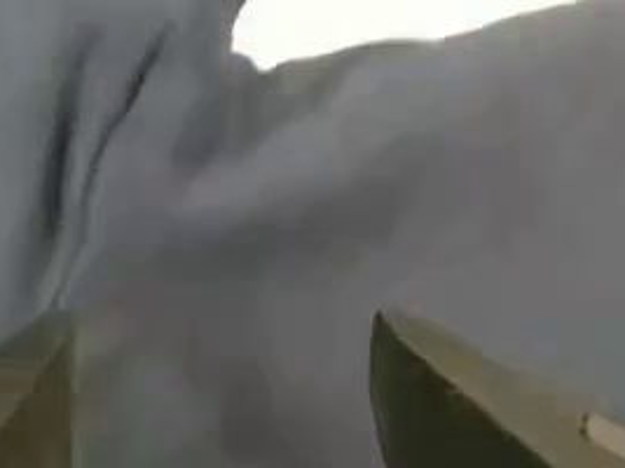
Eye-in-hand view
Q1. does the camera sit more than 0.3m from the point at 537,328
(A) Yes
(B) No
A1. (B)

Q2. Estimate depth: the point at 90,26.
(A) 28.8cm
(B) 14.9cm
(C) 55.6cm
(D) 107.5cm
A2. (B)

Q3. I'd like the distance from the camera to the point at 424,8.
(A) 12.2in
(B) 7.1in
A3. (B)

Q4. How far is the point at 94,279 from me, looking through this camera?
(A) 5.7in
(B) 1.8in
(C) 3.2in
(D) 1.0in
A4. (A)

